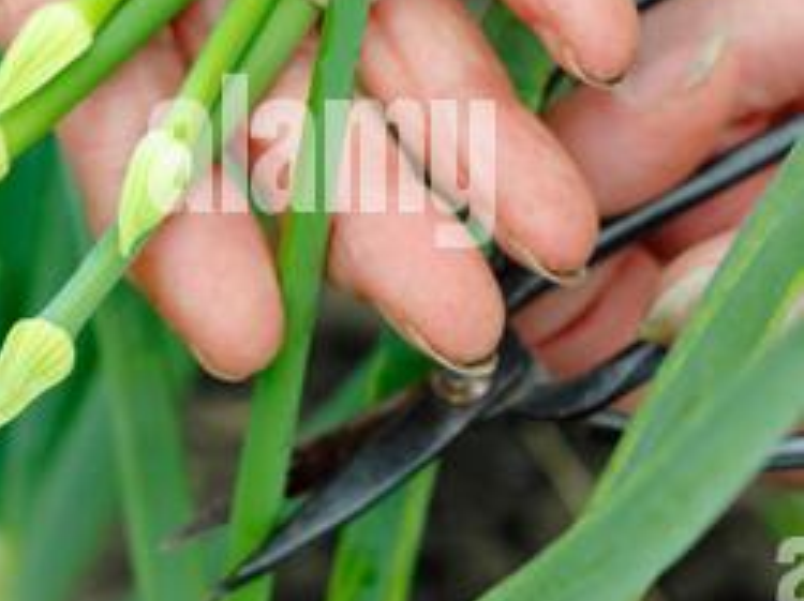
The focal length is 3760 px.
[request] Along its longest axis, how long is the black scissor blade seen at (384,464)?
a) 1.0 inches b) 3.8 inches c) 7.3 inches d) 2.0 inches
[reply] d) 2.0 inches
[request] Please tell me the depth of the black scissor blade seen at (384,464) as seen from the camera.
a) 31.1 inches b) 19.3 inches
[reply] b) 19.3 inches
